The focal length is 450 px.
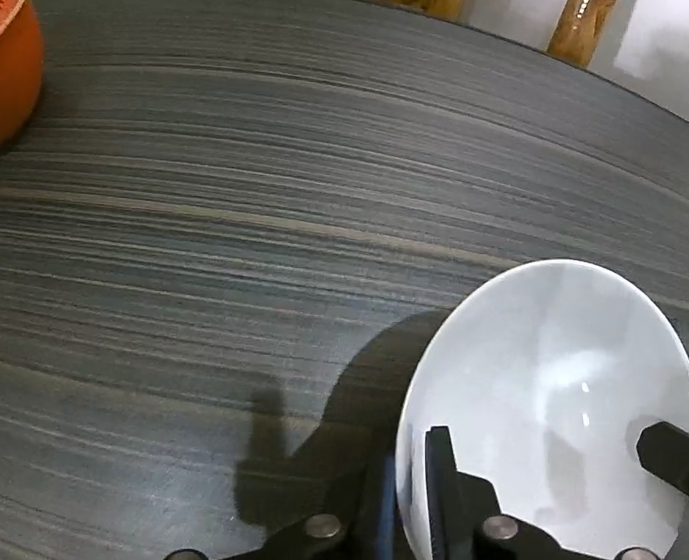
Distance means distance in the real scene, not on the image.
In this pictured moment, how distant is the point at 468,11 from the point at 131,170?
0.422 meters

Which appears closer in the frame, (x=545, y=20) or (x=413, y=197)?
(x=413, y=197)

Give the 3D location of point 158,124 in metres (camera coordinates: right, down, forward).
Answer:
(-0.089, -0.074, 0.191)

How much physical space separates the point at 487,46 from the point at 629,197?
123 millimetres

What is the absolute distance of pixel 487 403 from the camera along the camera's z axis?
0.133m

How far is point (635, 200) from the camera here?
21.9 centimetres

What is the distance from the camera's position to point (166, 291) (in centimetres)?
17.0

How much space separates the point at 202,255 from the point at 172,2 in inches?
6.51

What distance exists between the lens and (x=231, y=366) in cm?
16.5

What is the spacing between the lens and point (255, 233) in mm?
182

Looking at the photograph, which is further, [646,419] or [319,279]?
[319,279]

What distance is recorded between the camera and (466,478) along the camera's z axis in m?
0.087

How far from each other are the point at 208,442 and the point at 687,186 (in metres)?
0.317

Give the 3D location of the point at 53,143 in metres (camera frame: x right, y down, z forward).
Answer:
(-0.146, -0.069, 0.182)

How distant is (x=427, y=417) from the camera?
4.53 inches

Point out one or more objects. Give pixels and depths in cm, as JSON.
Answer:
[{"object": "dark striped counter", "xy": [196, 220], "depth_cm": 18.0}, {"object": "white bowl", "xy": [550, 389], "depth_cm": 13.9}]

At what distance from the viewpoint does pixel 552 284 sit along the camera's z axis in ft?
0.400

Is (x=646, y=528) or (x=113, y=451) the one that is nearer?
(x=646, y=528)
